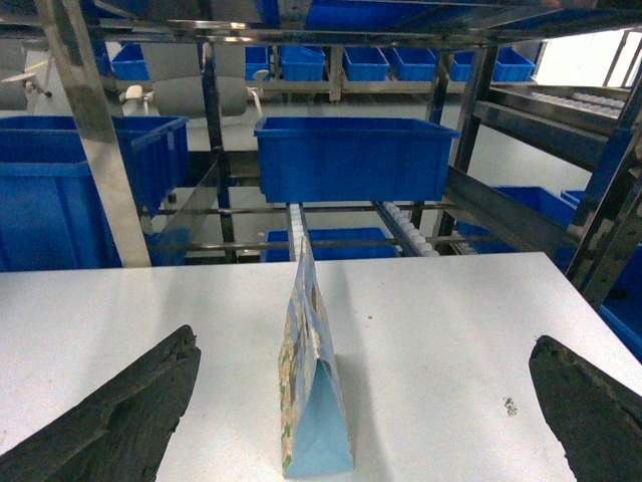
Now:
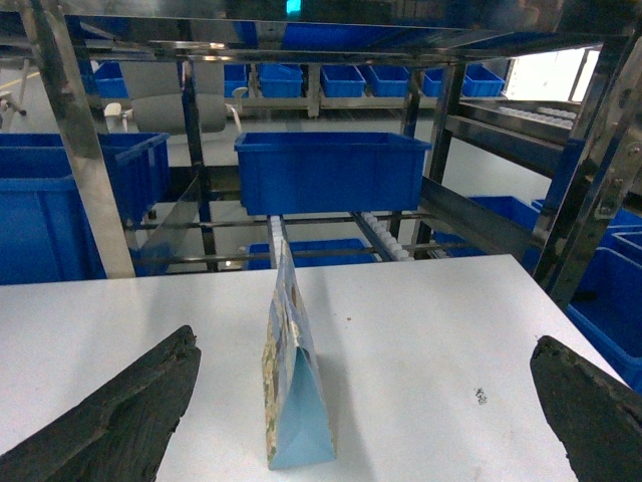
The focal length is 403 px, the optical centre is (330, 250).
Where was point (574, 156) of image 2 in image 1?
[619, 147]
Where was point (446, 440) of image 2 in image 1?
[472, 453]
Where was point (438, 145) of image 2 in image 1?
[465, 132]
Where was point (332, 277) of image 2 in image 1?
[353, 272]
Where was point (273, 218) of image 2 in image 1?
[292, 206]
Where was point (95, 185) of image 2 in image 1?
[110, 171]
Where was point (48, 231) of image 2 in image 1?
[65, 217]
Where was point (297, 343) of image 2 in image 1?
[317, 355]
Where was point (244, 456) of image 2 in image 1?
[258, 461]
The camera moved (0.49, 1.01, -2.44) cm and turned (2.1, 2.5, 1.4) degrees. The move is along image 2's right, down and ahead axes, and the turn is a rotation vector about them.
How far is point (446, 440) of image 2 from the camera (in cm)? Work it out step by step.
In image 1: (472, 453)
Lens distortion: small
With the camera's turn undone = (472, 453) rotated by (-2.1, -2.5, -1.4) degrees = (460, 465)
Parallax in y = 465 - 440 = 25 px
Pixels from centre = 465 - 250 = 215 px
Depth = (focal length × move down - pixels from centre × move ahead) / parallax = (403 × 1.01 - 215 × (-2.44)) / 25 = (407.03 - (-524.6)) / 25 = 931.63 / 25 = 37.3 cm
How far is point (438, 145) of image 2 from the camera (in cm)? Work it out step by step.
In image 1: (465, 132)
Lens distortion: small
With the camera's turn undone = (465, 132) rotated by (-2.1, -2.5, -1.4) degrees = (442, 146)
Parallax in x = 442 - 438 = 4 px, too small to triangulate
Estimated depth ≈ 121.2 cm
